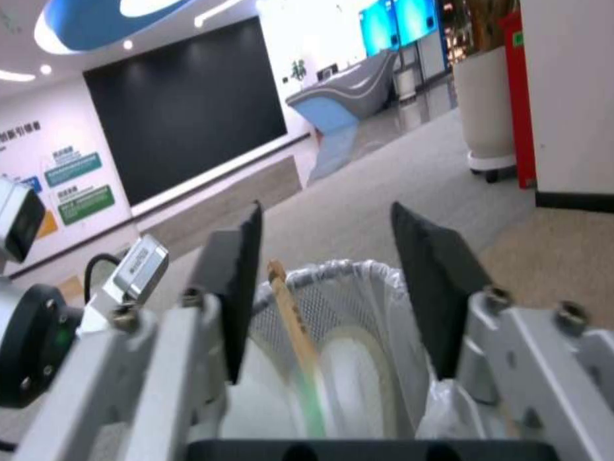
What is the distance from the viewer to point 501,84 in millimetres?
1470

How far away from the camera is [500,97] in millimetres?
1477

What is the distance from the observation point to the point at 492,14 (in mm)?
1509

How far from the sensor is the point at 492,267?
999 mm
